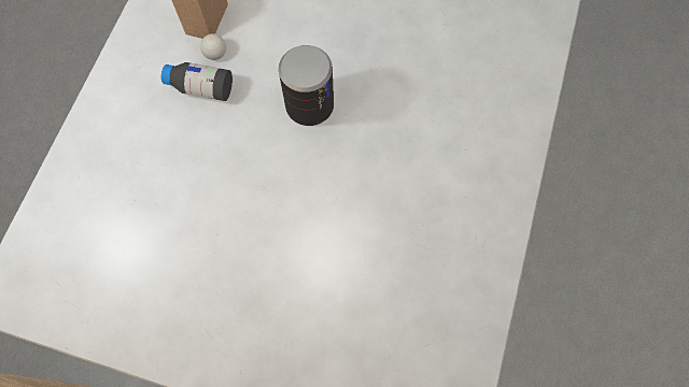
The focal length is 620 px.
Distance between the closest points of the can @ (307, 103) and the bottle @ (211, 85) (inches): 3 in
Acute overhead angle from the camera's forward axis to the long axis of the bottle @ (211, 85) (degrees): 77 degrees
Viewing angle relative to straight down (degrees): 21 degrees
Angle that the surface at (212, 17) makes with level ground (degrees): 90 degrees
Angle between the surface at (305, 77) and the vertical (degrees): 90 degrees
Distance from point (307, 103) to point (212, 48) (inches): 8 in
